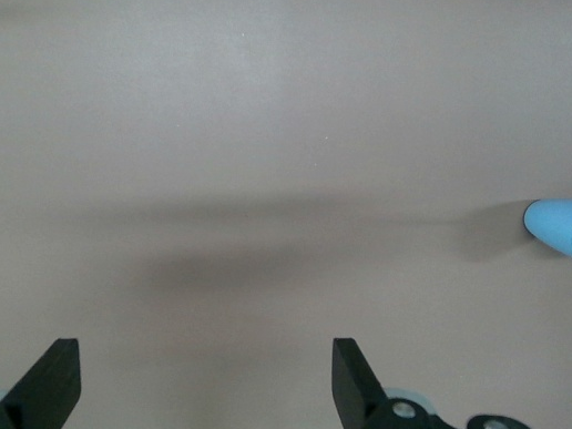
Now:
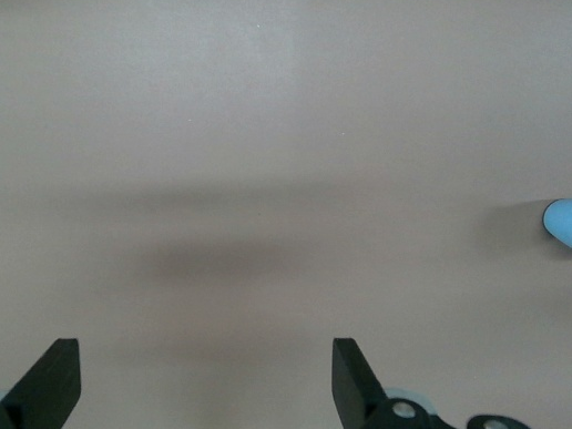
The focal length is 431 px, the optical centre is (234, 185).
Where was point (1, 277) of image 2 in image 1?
out of view
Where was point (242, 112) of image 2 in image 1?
[228, 117]
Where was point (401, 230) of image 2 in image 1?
[386, 231]
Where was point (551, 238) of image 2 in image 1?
[532, 238]
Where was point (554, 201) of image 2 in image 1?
[534, 201]
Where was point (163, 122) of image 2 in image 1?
[152, 128]
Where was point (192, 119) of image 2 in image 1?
[180, 124]
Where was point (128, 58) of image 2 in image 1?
[118, 66]
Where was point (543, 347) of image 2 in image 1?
[528, 346]
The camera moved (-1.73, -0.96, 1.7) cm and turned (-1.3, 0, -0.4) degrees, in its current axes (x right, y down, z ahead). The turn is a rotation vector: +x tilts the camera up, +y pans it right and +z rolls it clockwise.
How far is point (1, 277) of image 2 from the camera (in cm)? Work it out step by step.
Match in image 1: out of view, so can't triangulate
Estimated depth ≈ 59.1 cm
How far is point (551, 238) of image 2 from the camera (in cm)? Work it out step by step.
Match in image 1: (532, 238)
Lens distortion: small
Without the rotation = (532, 238) rotated by (1.3, 0, 0.4) degrees = (531, 230)
Shift in x = 531 - 551 = -20 px
Pixels from centre = 531 - 234 = 297 px
Depth = (focal length * move right - pixels from centre * move ahead) / shift = (431 * (-1.73) - 297 * 1.7) / (-20) = (-745.63 - 504.9) / (-20) = -1250.53 / (-20) = 62.5 cm
